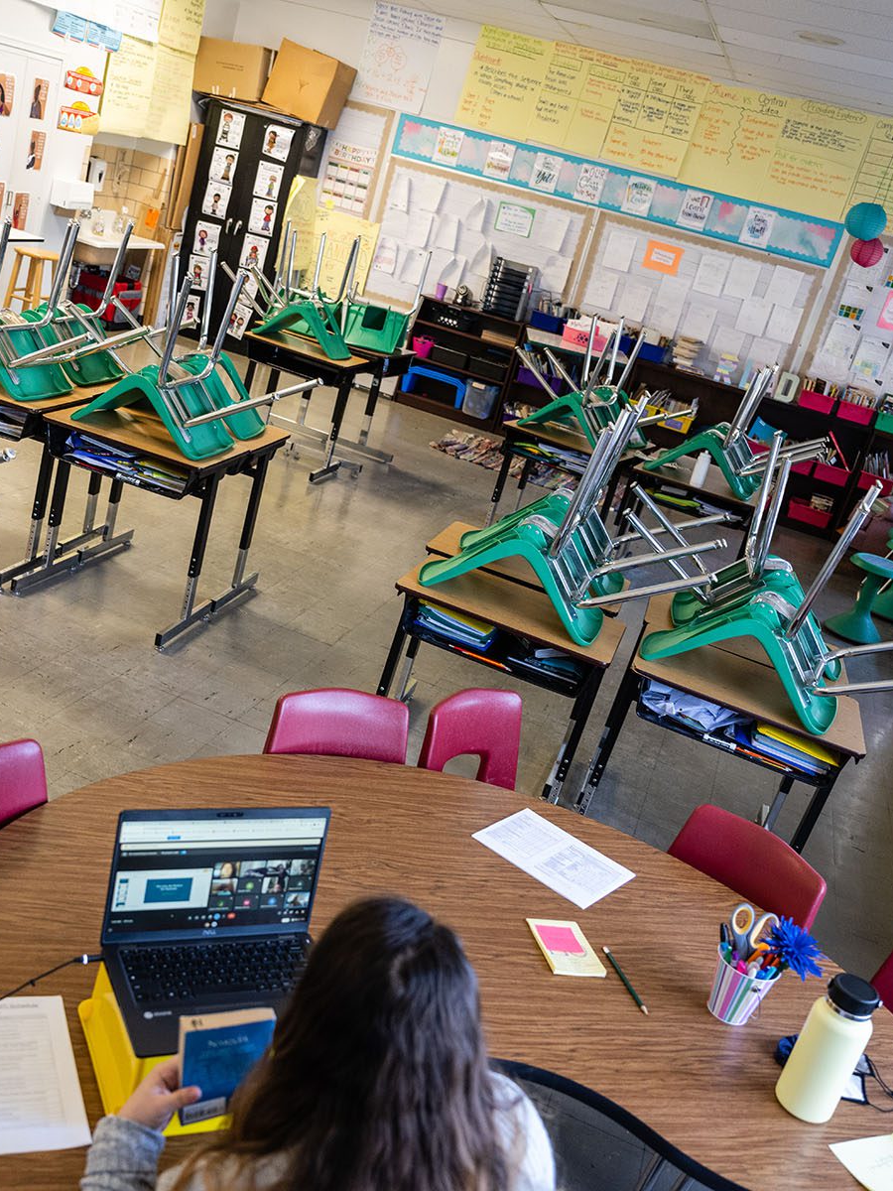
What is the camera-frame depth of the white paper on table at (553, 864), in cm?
254.3
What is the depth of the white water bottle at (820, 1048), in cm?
190.3
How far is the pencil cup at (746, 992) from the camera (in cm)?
212.3
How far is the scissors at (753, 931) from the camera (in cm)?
211.3
